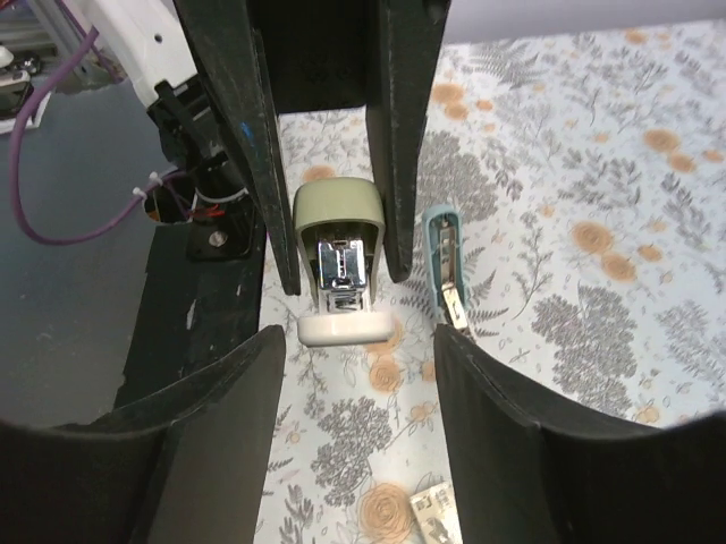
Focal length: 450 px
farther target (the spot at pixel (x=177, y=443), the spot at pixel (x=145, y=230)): the spot at pixel (x=145, y=230)
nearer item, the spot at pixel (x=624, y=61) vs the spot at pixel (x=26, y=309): the spot at pixel (x=26, y=309)
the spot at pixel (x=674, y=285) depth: 41.1 cm
